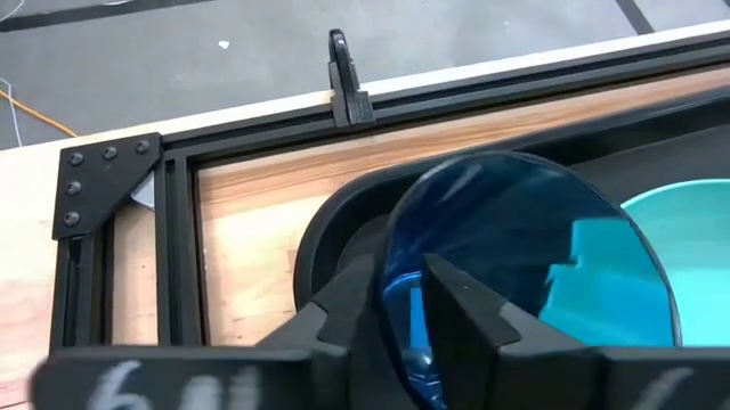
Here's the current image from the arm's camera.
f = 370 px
> How far are you from the tray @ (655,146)? Measure from the fingertips. [inches]
9.9 inches
